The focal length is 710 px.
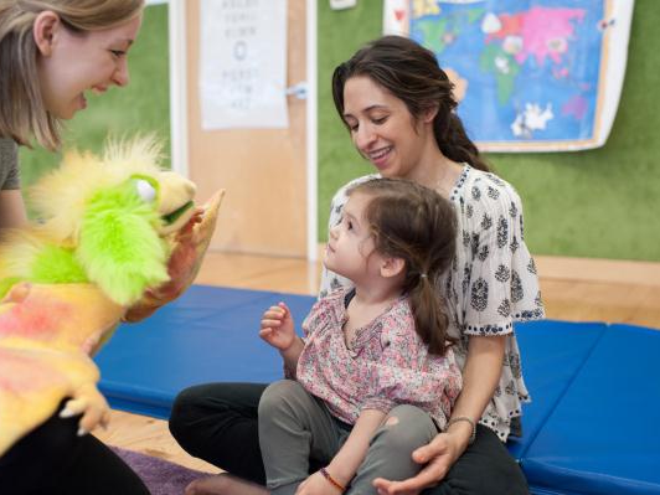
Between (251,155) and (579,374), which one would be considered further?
(251,155)

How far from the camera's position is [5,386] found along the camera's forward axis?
73 cm

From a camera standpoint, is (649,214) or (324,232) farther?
(324,232)

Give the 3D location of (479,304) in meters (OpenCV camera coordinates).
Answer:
(0.23, 0.09, 1.10)

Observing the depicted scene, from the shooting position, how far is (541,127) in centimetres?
310

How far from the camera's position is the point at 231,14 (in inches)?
154

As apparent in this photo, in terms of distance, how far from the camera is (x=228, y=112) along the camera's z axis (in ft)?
13.2

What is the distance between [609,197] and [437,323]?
91.5 inches

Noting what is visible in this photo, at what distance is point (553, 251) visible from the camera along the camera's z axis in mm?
3229

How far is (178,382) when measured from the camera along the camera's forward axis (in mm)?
1580

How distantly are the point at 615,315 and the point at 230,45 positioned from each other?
2532 mm

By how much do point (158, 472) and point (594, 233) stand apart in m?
2.37

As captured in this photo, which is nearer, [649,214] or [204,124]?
[649,214]

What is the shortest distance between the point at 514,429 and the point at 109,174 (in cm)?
81

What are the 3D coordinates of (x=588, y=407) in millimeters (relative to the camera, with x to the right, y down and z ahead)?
(523, 323, 1425)

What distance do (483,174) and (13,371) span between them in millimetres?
766

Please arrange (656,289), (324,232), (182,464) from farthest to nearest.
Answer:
(324,232) → (656,289) → (182,464)

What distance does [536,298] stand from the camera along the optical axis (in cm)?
113

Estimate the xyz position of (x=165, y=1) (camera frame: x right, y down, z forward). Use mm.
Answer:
(-938, -1403, 4079)

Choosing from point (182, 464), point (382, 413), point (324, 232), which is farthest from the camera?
point (324, 232)

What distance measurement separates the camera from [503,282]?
1.10 metres

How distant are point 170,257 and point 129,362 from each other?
0.87 metres

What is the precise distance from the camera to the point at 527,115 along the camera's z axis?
3117 mm
